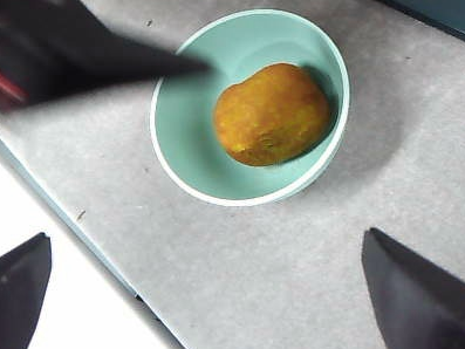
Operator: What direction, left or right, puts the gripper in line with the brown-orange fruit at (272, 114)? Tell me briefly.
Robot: Hmm, right.
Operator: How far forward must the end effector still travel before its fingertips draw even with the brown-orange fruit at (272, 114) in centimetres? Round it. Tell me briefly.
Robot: 18 cm more.
